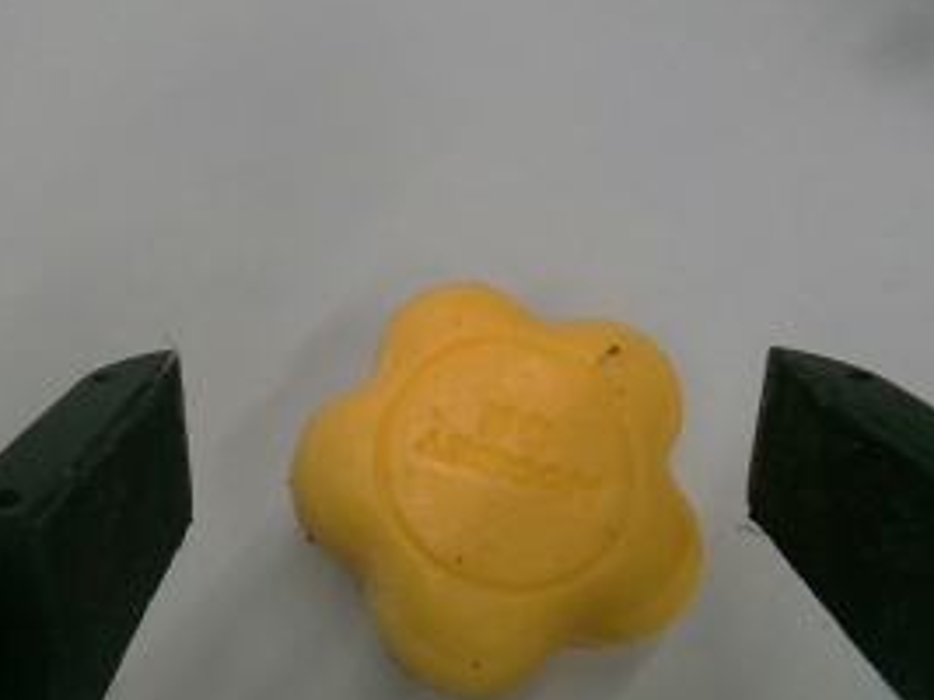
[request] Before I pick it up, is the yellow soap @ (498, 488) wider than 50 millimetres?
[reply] yes
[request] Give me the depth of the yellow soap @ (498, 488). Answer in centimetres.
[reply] approximately 11 centimetres
